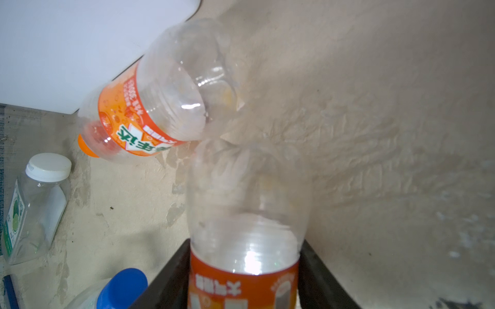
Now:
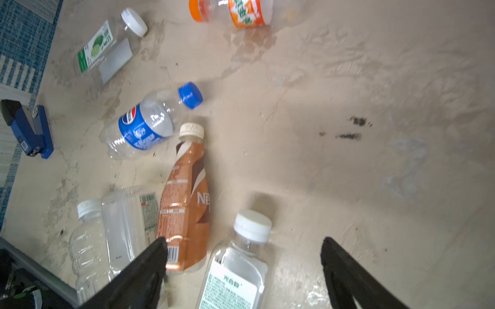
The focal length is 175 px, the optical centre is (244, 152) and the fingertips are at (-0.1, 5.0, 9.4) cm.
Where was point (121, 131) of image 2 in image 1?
out of view
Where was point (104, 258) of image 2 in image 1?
out of view
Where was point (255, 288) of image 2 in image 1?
out of view
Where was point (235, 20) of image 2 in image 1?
[143, 154]
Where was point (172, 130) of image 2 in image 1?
out of view
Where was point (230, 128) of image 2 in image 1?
out of view
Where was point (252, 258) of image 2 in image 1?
out of view
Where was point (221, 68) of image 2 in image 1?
[164, 207]
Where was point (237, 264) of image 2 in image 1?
out of view
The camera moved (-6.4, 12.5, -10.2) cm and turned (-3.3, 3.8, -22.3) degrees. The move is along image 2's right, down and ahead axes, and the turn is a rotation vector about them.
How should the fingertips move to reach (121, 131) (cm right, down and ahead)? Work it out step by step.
In image 1: out of view, so can't triangulate
Estimated depth ~ 23.8 cm
Right of the camera ~ -16.9 cm
Down from the camera ~ -2.6 cm
Offset = (right, down, depth) - fingertips = (-16.9, -2.6, 23.8) - (-0.1, 5.0, 9.4) = (-16.8, -7.6, 14.4) cm
Between the fingers? no
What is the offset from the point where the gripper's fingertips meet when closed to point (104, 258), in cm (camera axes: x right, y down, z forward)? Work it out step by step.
In image 1: out of view, so can't triangulate
Estimated depth ~ 23.1 cm
Right of the camera ~ -18.6 cm
Down from the camera ~ 13.2 cm
Offset = (right, down, depth) - fingertips = (-18.6, 13.2, 23.1) - (-0.1, 5.0, 9.4) = (-18.5, 8.2, 13.7) cm
Between the fingers? no
